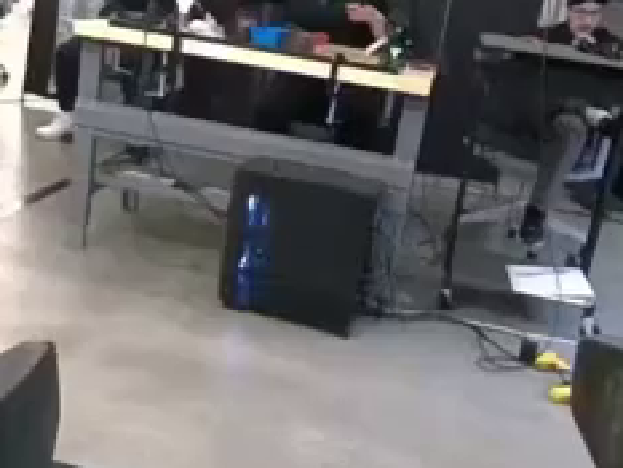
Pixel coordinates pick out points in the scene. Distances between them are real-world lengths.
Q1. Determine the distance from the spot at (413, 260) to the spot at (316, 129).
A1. I get 2.3 feet.

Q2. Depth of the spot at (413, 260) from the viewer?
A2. The depth is 11.6 feet.

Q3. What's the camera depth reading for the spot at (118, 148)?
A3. It's roughly 11.5 feet from the lens.

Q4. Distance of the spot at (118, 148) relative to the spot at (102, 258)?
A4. About 1.7 feet apart.

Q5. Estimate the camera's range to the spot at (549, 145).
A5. Roughly 11.5 feet.

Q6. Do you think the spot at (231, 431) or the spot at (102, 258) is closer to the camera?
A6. Should be the spot at (231, 431).

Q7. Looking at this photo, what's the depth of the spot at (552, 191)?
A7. It's about 11.8 feet away.

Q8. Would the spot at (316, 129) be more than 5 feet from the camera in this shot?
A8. yes

